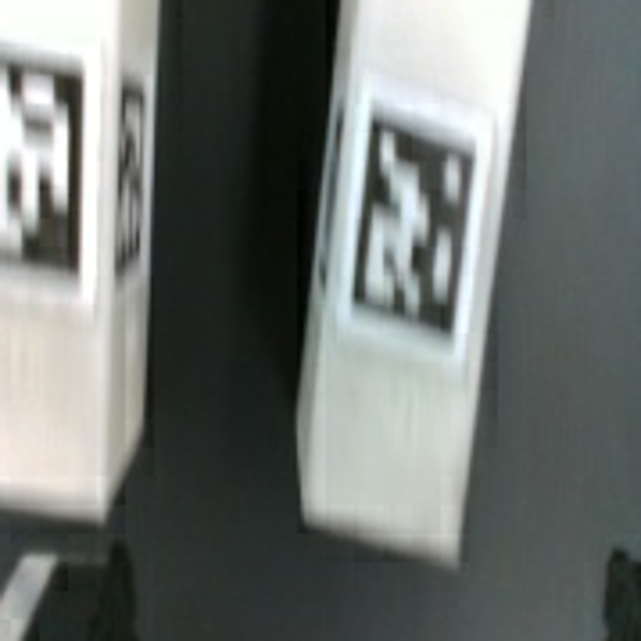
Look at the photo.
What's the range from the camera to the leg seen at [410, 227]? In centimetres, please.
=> 10.1
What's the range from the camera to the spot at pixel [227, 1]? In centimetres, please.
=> 12.2
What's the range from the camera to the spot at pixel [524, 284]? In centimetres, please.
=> 13.5
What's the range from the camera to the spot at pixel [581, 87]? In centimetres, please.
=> 13.1
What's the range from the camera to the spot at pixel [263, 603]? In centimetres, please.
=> 13.7
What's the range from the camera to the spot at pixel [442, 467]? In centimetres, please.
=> 10.6
